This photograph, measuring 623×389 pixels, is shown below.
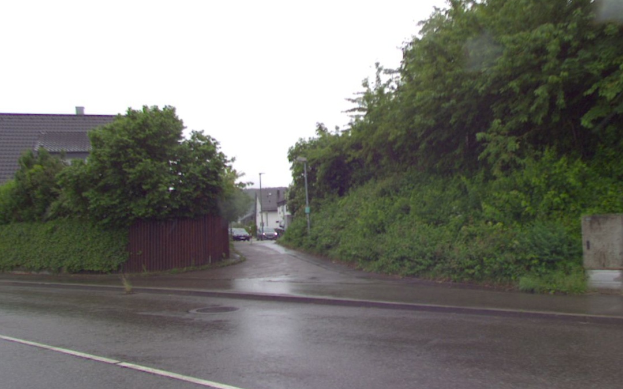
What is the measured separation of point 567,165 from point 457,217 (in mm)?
3269

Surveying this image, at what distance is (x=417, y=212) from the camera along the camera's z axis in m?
17.1

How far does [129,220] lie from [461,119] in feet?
35.8

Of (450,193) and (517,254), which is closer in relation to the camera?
(517,254)

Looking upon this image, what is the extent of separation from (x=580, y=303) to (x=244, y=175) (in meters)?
14.4

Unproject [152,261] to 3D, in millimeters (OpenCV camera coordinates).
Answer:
(-5292, 2186, 19245)

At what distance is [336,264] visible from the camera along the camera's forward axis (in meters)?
19.0

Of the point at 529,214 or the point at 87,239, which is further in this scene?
the point at 87,239

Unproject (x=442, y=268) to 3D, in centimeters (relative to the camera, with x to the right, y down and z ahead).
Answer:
(323, 177, 1399)

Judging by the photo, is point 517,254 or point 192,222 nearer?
point 517,254

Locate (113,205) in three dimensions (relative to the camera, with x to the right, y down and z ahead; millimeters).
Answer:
(-6292, 357, 18554)

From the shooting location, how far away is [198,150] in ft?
62.9

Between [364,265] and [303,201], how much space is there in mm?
13724

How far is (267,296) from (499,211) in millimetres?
5701

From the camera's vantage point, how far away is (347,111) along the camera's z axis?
2248 centimetres

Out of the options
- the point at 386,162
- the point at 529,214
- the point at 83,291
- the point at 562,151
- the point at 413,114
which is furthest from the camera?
the point at 386,162

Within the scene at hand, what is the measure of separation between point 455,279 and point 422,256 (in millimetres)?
1408

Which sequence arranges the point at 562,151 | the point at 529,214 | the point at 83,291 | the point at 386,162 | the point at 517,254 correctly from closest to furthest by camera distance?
the point at 517,254 → the point at 529,214 → the point at 562,151 → the point at 83,291 → the point at 386,162

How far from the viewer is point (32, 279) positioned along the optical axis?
21.2m

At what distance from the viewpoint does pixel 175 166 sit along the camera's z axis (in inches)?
821

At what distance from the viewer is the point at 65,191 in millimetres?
20656

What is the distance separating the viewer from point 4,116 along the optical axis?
119ft

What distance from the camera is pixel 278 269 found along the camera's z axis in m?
18.6
